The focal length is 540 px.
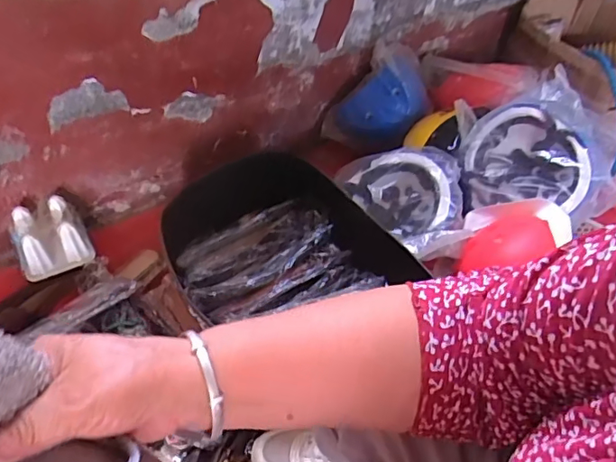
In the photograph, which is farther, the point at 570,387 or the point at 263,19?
the point at 263,19

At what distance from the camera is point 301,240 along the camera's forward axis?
1.029 metres

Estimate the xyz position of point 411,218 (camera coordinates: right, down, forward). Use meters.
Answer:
(0.213, -0.025, 1.106)

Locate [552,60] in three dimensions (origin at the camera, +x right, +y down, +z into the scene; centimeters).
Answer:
(55.4, -38.6, 122.1)

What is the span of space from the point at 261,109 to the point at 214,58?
0.566 ft

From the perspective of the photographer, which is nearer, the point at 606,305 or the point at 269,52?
the point at 606,305

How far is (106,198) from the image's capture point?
1.093 meters

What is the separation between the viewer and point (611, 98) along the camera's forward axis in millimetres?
1133

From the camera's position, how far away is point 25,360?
0.859 ft

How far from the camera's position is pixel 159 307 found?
95.2 centimetres

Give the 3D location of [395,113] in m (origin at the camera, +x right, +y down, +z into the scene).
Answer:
(0.189, -0.254, 1.159)

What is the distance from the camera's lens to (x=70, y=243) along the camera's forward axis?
0.969 meters

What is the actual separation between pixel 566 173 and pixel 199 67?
0.740 metres

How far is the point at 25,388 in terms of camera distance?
0.849 ft

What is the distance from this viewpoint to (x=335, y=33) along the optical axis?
1127 millimetres

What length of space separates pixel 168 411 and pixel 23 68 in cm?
73.7

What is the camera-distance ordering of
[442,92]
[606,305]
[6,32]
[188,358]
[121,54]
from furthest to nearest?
[442,92], [121,54], [6,32], [188,358], [606,305]

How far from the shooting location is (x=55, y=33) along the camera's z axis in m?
0.821

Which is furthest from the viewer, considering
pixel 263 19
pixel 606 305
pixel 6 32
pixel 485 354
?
pixel 263 19

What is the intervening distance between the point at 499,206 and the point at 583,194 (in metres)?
0.148

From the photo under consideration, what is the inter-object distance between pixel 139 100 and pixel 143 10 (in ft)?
0.539

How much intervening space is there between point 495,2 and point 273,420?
1279 millimetres

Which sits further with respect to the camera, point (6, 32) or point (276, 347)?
point (6, 32)
